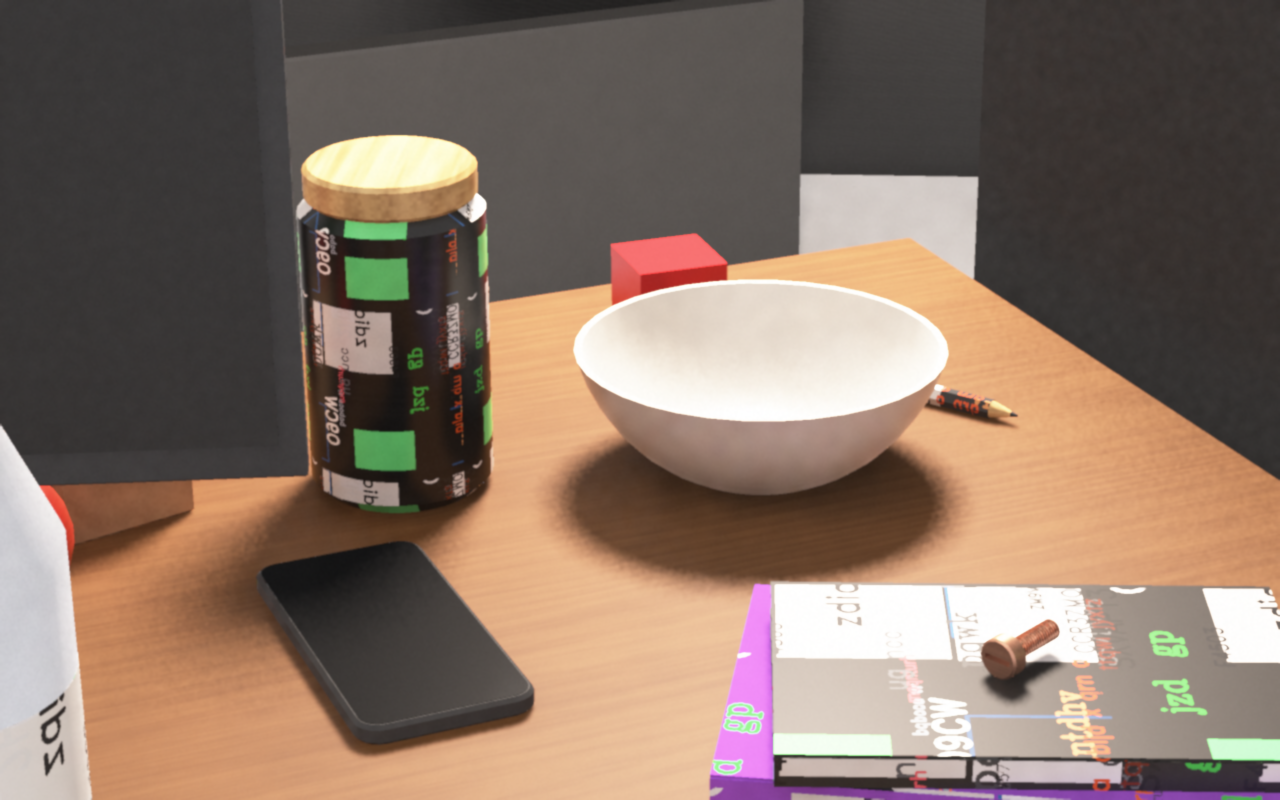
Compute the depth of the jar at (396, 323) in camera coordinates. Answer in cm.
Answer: 111.4 centimetres
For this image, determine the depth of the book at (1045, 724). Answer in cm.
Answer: 92.5 centimetres
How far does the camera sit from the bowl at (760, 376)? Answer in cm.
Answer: 124.5 centimetres
